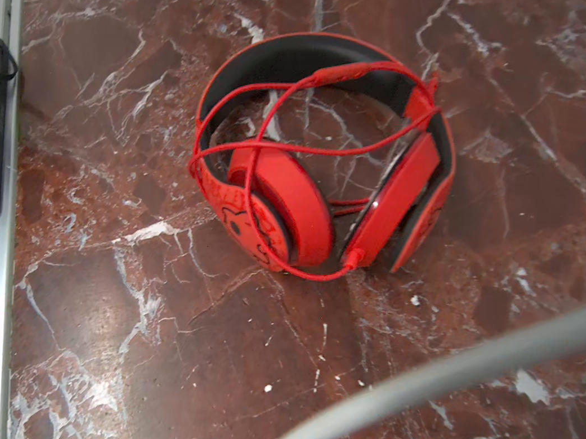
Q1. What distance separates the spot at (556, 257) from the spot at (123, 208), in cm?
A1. 31.4

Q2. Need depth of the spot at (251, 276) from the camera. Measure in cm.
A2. 27.3

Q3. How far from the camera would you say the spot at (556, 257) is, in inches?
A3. 11.7

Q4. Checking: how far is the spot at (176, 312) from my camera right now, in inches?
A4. 10.1

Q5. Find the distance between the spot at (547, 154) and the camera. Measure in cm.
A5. 33.6

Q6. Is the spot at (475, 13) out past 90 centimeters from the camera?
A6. no

